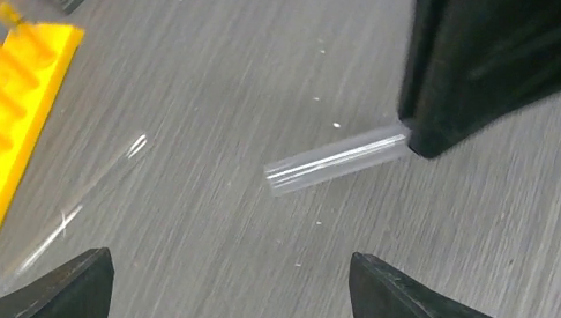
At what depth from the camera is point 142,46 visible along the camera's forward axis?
18.51 inches

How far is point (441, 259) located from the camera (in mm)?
346

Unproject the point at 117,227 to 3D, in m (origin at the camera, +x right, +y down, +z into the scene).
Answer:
(-0.134, 0.056, 0.396)

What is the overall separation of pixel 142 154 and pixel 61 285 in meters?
0.325

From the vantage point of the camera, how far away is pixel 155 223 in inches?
15.40

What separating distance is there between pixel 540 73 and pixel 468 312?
10.8 cm

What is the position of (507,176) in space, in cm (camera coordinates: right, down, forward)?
(15.8, 1.3, 36.3)

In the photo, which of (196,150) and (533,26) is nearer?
(533,26)

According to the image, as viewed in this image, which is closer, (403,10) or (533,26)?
(533,26)

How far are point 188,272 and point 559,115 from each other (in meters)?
0.293

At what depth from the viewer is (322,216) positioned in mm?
372

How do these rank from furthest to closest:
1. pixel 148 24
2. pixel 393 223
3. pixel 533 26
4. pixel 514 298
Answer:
1. pixel 148 24
2. pixel 393 223
3. pixel 514 298
4. pixel 533 26

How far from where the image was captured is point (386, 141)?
0.663ft

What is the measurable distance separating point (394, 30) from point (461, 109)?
0.267 meters

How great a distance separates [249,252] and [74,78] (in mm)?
249

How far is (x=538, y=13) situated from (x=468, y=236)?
0.721 feet

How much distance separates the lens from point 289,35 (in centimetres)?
44.6

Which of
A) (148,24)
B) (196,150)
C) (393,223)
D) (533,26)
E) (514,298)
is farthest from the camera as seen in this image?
(148,24)

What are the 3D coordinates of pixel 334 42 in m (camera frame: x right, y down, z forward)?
(0.044, -0.097, 0.435)

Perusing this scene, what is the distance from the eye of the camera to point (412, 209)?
363 mm

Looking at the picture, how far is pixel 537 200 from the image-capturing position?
353 mm

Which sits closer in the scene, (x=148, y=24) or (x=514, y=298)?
(x=514, y=298)

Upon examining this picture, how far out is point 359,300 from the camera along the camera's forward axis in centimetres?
13.6
